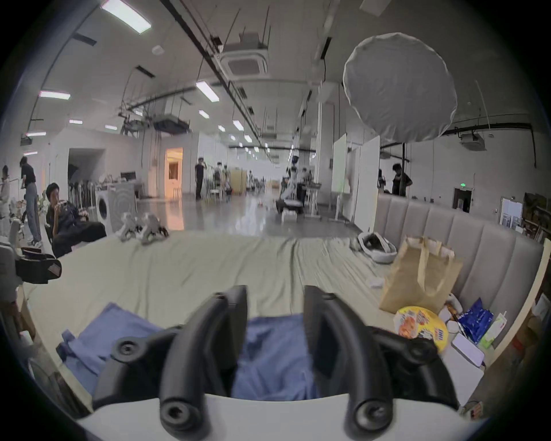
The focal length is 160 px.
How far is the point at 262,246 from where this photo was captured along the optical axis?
0.922m

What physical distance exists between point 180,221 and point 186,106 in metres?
5.738

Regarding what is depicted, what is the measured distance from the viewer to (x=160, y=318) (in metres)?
0.333

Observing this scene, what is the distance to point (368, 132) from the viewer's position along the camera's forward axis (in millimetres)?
5786

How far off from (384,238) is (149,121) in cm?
851.5

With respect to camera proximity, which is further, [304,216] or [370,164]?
[304,216]

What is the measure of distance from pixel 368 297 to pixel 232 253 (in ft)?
2.124

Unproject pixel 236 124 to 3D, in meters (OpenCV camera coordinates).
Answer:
(-1.863, -4.560, 6.706)

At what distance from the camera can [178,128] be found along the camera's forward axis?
18.240 feet

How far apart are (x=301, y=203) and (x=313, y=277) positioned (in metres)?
3.699

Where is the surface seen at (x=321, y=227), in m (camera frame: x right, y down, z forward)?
(0.968, 0.131, 3.332)

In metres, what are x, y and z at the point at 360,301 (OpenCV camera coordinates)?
(0.298, 0.280, 0.478)

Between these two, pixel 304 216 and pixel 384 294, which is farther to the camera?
pixel 304 216

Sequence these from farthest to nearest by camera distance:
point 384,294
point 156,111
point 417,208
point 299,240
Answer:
point 156,111 > point 299,240 > point 417,208 > point 384,294

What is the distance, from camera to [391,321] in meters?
0.361

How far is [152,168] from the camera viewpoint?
5.828 metres

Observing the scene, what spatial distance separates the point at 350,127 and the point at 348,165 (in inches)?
131.48

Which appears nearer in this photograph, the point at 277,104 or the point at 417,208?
the point at 417,208

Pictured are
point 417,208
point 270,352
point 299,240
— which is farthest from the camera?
point 299,240

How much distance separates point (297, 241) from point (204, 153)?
7.206 metres

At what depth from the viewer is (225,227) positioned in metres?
3.079

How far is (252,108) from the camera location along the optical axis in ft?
21.264

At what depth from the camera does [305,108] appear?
19.307ft
